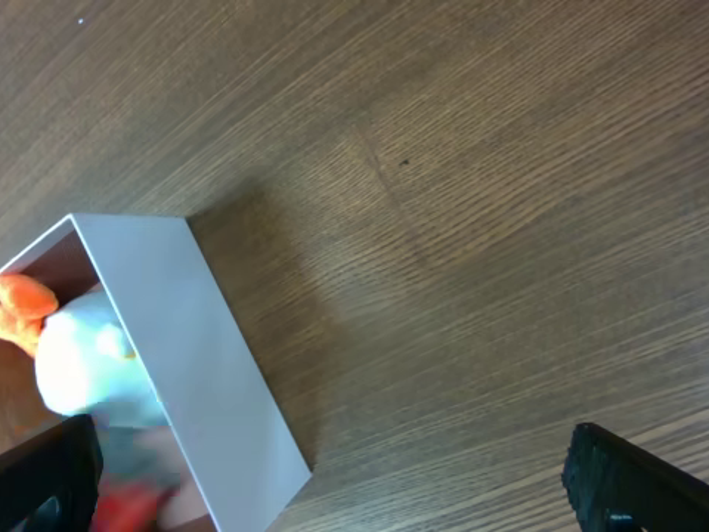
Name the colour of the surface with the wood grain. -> Brown
what depth is the container @ <220, 340> at
Give it in cm. Number only. -> 29.5
For my depth test, please say which of pixel <104, 259> and pixel <344, 336> is the farther object. -> pixel <344, 336>
How far away does the point @ <87, 362> sit from the point where this was shot (cm)? Number only. -> 27.4
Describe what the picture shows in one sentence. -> An open, pale grey box holding several colourful, soft-looking objects sits on a brown wood-grain surface, with two black gripper fingers at the bottom corners.
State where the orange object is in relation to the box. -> In the box
At what distance from the camera does pixel <231, 108> appear (cm)? Number only. -> 31.0
